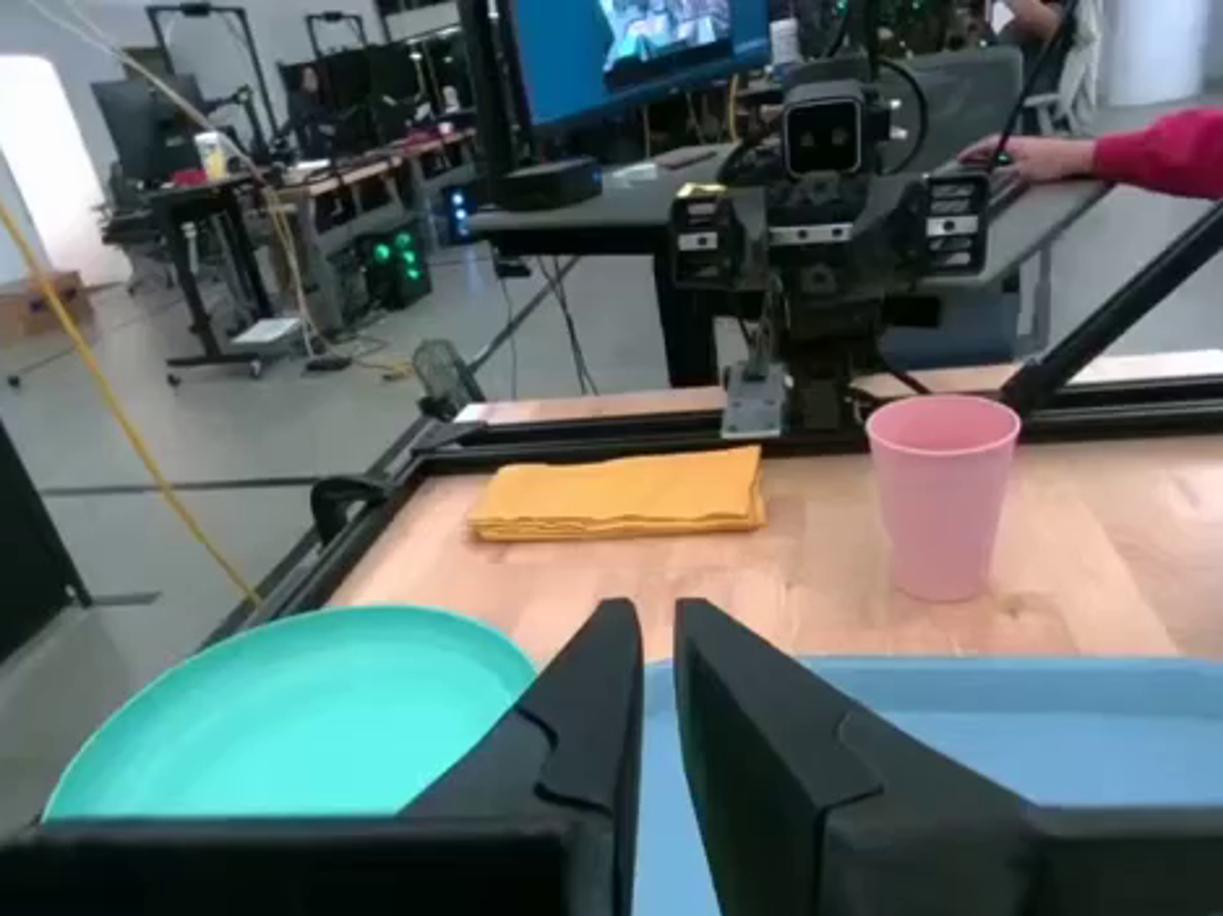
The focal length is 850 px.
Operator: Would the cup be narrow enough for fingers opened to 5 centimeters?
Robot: No
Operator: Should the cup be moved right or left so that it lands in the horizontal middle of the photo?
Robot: Left
